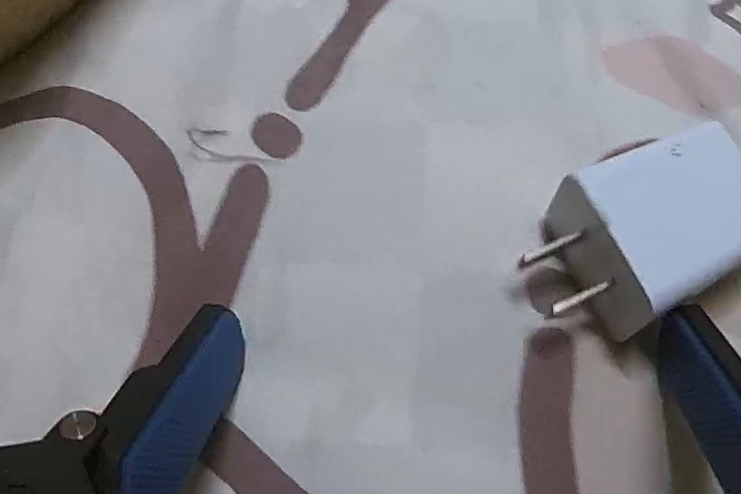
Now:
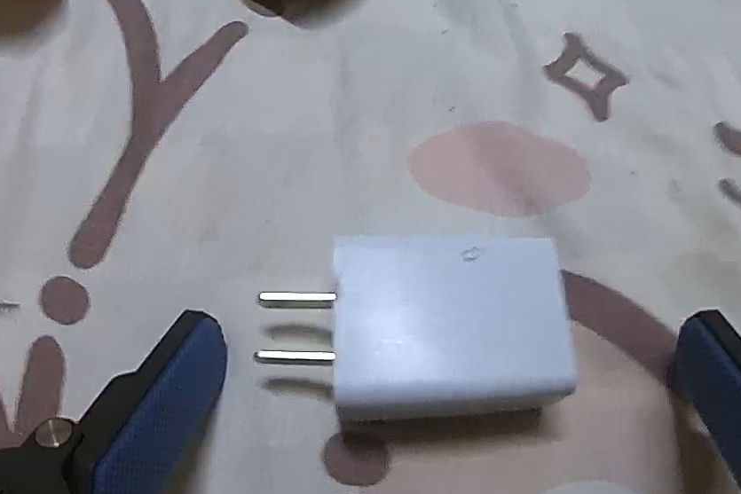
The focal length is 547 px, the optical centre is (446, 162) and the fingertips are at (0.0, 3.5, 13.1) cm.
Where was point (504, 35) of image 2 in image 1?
out of view
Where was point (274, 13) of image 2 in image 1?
out of view
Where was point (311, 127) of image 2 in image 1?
[518, 19]
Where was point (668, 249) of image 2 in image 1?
out of view
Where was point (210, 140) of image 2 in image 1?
[427, 17]
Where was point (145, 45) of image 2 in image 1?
out of view
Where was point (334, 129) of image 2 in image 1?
[538, 24]
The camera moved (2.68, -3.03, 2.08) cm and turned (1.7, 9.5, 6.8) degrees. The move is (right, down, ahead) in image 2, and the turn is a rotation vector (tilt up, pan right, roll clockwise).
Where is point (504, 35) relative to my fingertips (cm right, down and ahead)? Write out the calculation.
Same point in image 1: out of view, so can't triangulate
Estimated depth ≈ 17.5 cm
Right of the camera = (x - centre x) * depth / focal length = (504 - 446) * 17.5 / 547 = 1.9 cm
Down from the camera = (y - centre y) * depth / focal length = (35 - 162) * 17.5 / 547 = -4.1 cm
From the fingertips = (right, down, depth) - fingertips = (1.9, -4.1, 17.5) - (0.0, 3.5, 13.1) = (1.9, -7.6, 4.4) cm
Would the fingertips close on that exact spot? no
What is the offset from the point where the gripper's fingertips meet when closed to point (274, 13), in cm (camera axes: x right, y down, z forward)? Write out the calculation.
Same point in image 1: out of view, so can't triangulate
Estimated depth ≈ 16.9 cm
Right of the camera ≈ -5.7 cm
Down from the camera ≈ -4.9 cm
From the fingertips = (right, down, depth) - fingertips = (-5.7, -4.9, 16.9) - (0.0, 3.5, 13.1) = (-5.7, -8.4, 3.8) cm
Would the fingertips close on that exact spot? no
